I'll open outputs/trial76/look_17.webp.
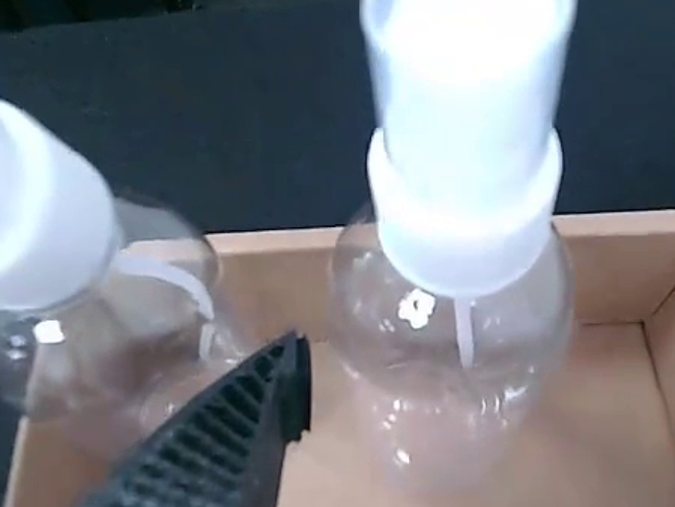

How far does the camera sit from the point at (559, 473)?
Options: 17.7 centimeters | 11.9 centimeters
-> 17.7 centimeters
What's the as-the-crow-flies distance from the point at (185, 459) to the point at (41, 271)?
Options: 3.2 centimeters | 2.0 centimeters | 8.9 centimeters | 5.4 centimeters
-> 3.2 centimeters
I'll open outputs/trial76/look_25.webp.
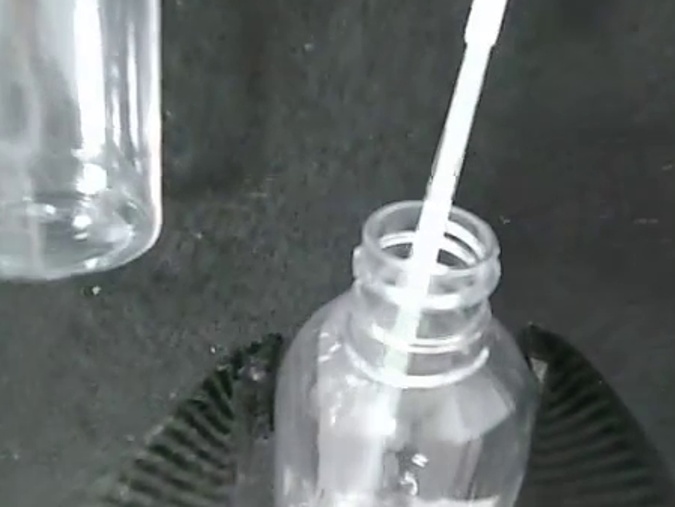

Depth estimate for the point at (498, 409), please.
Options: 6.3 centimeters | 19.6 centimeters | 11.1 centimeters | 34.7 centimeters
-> 11.1 centimeters
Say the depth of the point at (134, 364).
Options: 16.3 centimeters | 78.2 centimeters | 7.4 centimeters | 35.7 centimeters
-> 16.3 centimeters
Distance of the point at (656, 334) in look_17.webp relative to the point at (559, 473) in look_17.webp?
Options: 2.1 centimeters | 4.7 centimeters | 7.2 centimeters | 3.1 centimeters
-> 4.7 centimeters
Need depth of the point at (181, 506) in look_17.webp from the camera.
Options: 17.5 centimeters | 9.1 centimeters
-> 9.1 centimeters
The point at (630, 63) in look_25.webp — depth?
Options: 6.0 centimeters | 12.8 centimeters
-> 12.8 centimeters
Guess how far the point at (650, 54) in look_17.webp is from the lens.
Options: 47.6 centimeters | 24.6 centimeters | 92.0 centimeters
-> 24.6 centimeters
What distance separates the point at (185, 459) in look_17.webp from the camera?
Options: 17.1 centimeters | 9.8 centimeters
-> 9.8 centimeters
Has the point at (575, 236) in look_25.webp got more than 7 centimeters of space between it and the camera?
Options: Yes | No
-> Yes
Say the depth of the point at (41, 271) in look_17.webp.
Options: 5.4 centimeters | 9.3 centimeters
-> 9.3 centimeters
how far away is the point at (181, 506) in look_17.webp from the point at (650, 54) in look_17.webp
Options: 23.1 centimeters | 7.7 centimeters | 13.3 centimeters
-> 23.1 centimeters
